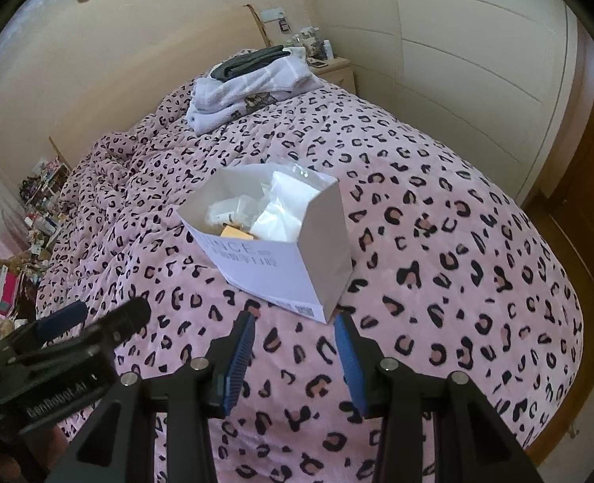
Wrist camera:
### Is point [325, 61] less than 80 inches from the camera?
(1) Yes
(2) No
(1)

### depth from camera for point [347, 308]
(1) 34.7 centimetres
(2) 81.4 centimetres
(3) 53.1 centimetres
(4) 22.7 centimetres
(1)

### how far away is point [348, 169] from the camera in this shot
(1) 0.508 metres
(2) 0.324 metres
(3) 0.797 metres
(1)

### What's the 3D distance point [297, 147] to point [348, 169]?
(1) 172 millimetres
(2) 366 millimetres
(1)

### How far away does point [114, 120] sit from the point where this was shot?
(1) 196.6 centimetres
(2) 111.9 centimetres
(2)

